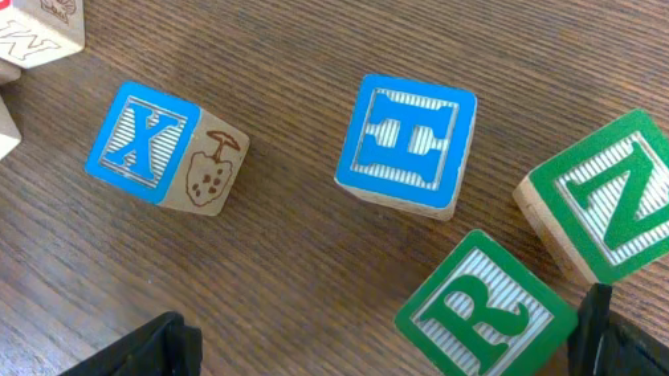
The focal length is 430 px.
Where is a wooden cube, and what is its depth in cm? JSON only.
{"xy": [170, 151], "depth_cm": 12.0}
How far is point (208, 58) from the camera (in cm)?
16.0
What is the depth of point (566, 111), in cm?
12.9
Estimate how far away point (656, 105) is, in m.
0.12
